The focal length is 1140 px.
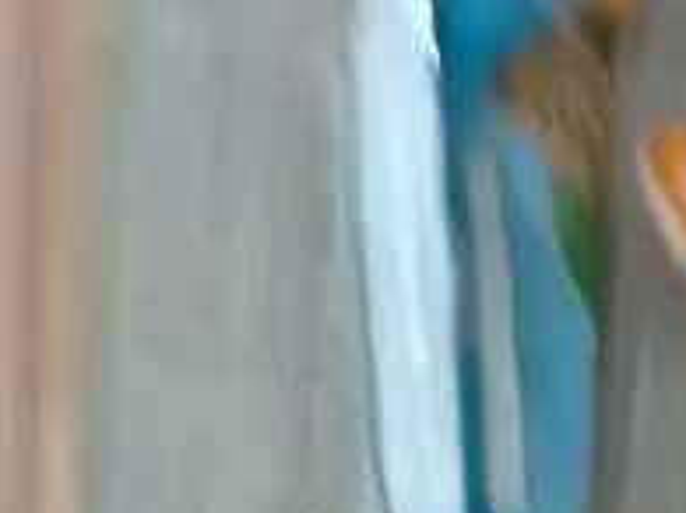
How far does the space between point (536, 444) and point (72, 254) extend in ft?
0.274

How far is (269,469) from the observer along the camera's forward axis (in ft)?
0.579

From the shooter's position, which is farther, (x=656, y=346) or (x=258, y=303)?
(x=258, y=303)

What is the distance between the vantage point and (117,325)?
187mm

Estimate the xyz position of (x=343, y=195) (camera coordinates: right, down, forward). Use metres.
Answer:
(0.000, -0.009, 0.172)

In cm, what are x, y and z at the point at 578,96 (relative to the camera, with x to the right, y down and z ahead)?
(3.1, -2.1, 15.1)

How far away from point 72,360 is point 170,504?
0.029 metres

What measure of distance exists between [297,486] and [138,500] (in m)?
0.028

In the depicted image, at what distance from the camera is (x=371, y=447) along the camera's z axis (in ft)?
0.550

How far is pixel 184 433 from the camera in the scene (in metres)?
0.182

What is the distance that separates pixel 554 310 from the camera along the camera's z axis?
0.492 ft

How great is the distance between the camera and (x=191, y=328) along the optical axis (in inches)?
7.14

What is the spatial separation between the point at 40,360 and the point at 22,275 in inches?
0.55

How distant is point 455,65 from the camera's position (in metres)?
0.151

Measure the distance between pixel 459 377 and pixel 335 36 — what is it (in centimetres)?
5.4

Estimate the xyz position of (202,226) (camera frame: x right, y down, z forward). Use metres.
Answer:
(-0.021, -0.004, 0.181)

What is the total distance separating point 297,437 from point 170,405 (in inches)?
0.88

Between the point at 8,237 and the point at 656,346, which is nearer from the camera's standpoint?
the point at 656,346

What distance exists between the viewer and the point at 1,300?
195 mm

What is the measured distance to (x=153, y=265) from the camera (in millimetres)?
184
